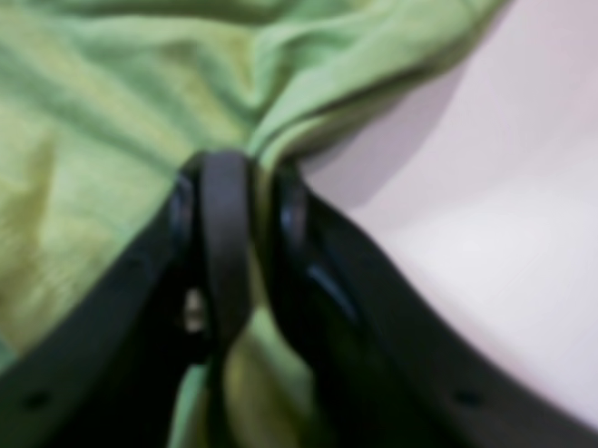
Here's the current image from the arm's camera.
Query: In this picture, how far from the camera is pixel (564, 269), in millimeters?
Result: 113 millimeters
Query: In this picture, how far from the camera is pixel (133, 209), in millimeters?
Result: 109 millimeters
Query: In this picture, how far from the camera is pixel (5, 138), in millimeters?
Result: 112 millimeters
